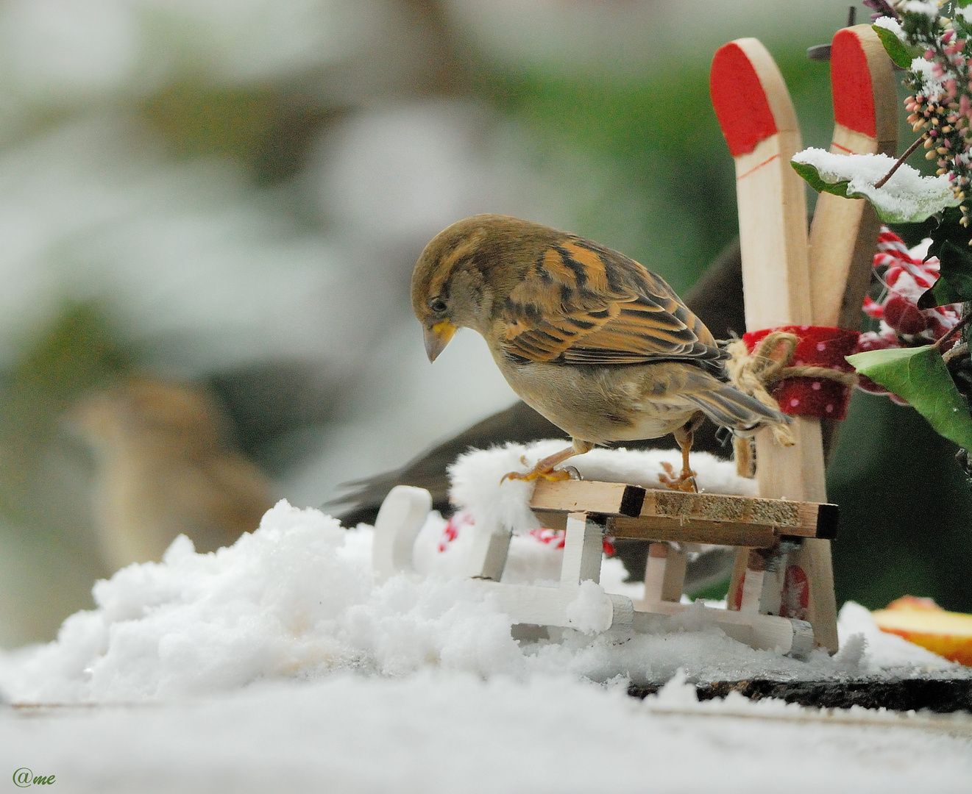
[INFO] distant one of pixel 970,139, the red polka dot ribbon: the red polka dot ribbon
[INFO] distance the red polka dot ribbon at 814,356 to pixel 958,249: 6 centimeters
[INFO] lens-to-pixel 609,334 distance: 34 centimeters
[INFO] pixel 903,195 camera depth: 32 centimeters
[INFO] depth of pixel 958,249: 32 centimeters
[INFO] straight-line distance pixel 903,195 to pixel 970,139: 2 centimeters
